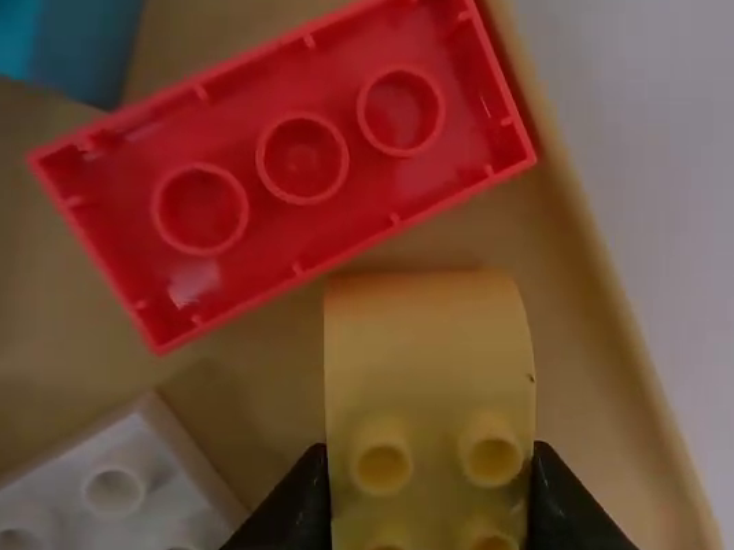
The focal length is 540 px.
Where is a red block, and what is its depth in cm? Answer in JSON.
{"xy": [298, 161], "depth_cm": 8.2}
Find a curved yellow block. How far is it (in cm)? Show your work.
Pixel: (428, 372)
Opposite edges: (327, 436), (535, 427)
Span in pixels = sqrt((535 - 327)^2 + (436 - 427)^2) = 208 px
Real span: about 3.2 cm
Depth = focal length * real span / span in pixels = 540 * 3.2 / 208 = 8.3 cm
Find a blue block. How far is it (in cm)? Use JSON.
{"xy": [88, 18], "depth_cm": 6.6}
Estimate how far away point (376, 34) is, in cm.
8.0
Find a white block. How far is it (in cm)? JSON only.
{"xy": [115, 491], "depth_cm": 8.3}
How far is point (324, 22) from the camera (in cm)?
7.7
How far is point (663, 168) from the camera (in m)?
0.103
